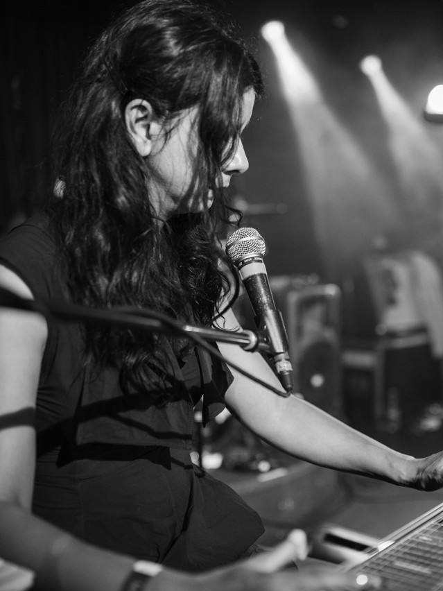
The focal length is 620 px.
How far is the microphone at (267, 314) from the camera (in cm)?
143.1
